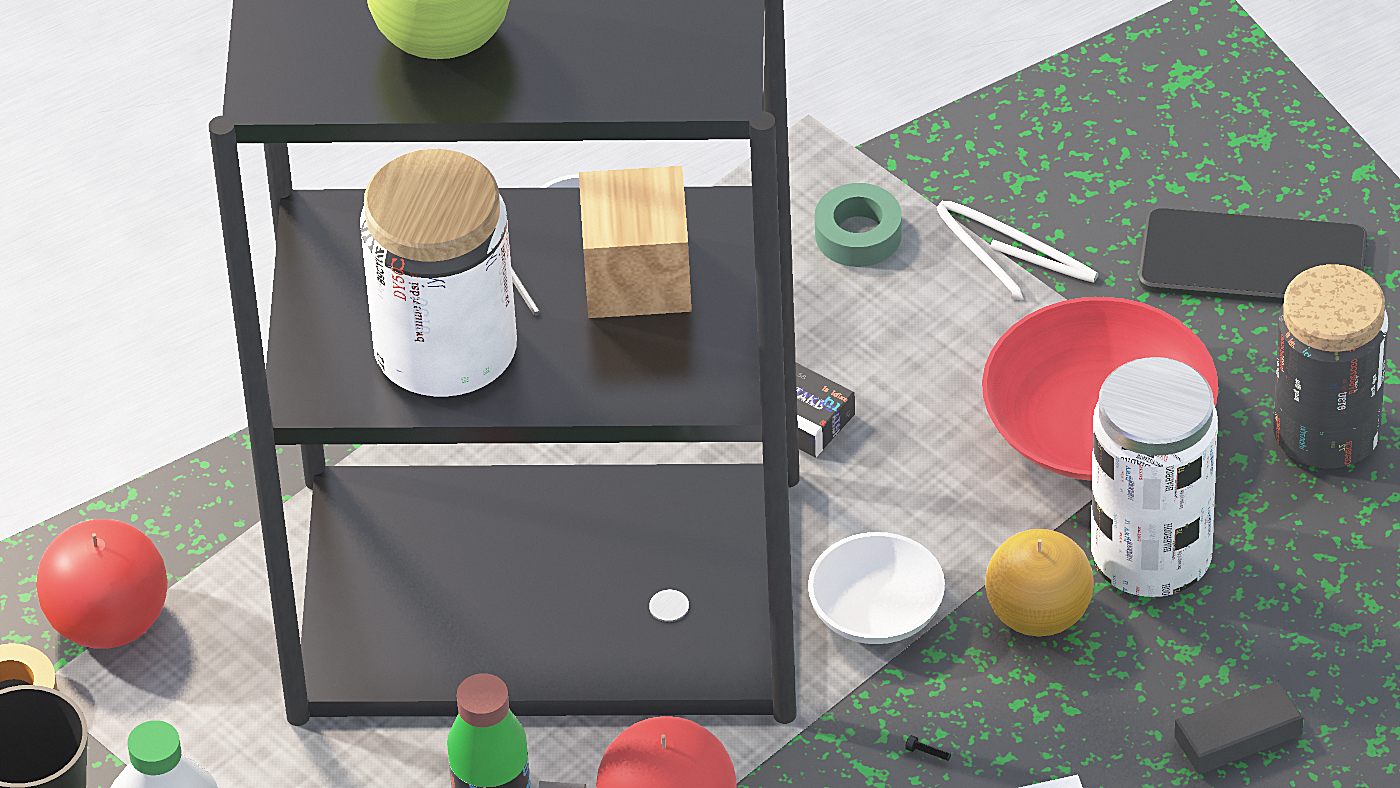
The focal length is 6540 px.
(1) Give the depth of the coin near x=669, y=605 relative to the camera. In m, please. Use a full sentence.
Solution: The estimated depth of the coin near x=669, y=605 from the camera is 4.03 meters.
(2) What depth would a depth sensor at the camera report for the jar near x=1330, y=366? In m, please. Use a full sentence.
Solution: Along the camera's viewing axis, the jar near x=1330, y=366 is 4.02 meters out.
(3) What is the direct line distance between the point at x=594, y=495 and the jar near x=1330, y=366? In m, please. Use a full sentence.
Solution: In the real scene, the point at x=594, y=495 and the jar near x=1330, y=366 are separated by 0.47 meters, point to point.
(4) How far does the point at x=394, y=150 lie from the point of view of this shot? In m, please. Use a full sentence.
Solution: The distance between the lens and the point at x=394, y=150 is 5.45 meters.
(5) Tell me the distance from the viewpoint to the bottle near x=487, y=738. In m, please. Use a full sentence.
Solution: Looking through the camera, the bottle near x=487, y=738 is about 3.83 meters away.
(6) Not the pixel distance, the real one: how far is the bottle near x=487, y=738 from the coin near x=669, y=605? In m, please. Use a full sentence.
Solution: The segment joining the bottle near x=487, y=738 and the coin near x=669, y=605 has a length of 0.24 meters.
